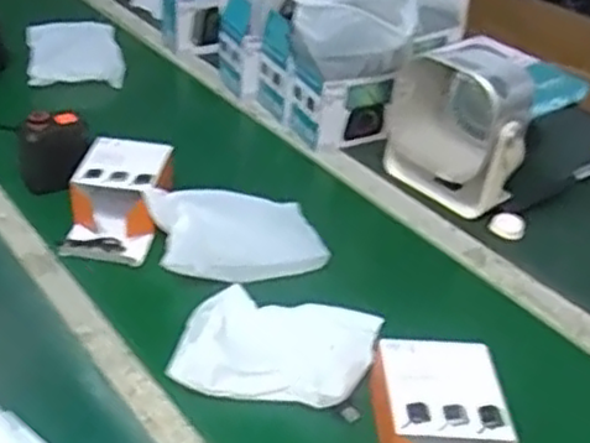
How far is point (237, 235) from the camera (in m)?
0.885
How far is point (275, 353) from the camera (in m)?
0.769
